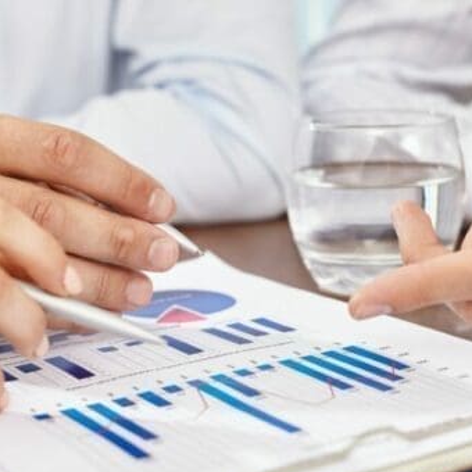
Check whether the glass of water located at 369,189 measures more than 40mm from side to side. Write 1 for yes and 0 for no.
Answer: 1
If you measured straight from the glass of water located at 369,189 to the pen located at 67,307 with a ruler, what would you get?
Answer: My estimate is 187mm.
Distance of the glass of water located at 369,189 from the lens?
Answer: I'd estimate 779mm.
